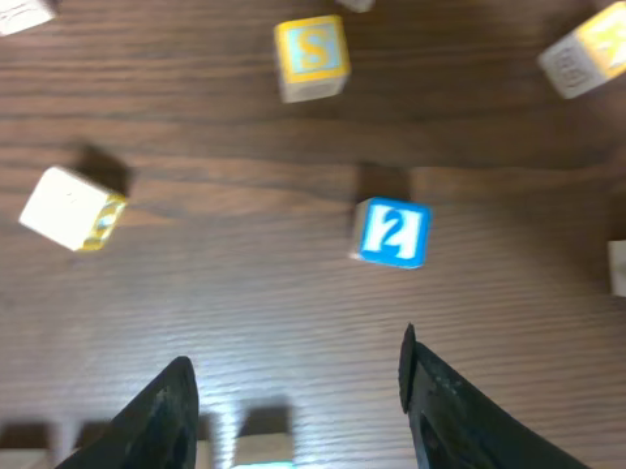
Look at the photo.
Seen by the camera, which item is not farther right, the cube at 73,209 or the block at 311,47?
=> the cube
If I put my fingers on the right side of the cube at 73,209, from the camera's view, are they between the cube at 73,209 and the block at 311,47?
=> yes
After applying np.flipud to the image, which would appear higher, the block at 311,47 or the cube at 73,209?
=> the cube
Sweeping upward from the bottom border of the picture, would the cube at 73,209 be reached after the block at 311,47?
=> no
